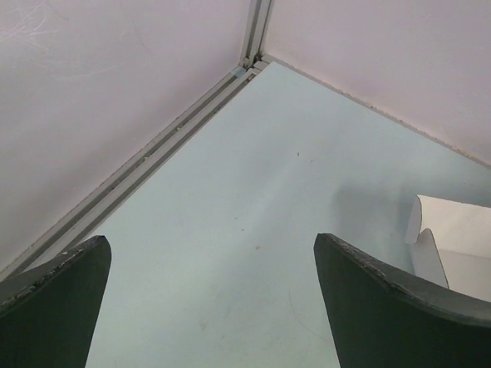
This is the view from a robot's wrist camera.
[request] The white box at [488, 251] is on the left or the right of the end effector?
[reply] Right.
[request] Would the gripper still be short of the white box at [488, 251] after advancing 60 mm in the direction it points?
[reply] Yes.
